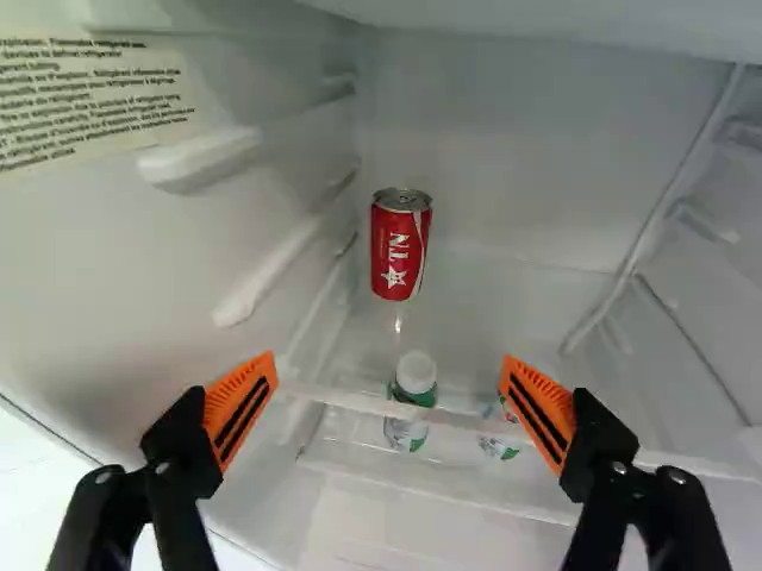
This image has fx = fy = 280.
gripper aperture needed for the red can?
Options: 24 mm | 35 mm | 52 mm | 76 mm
52 mm
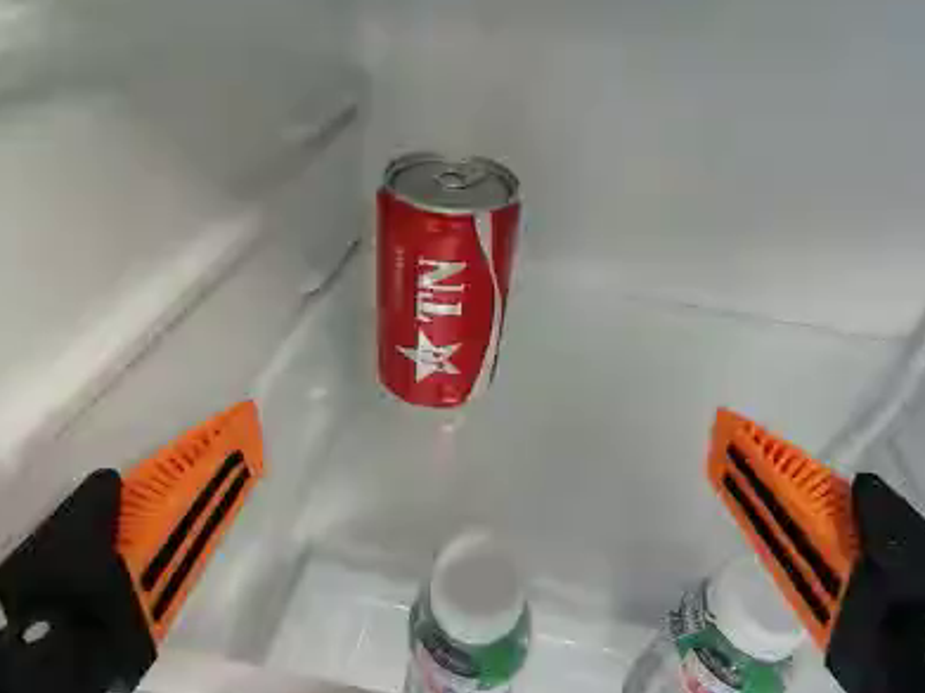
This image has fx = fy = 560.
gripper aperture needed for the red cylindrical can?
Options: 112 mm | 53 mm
53 mm
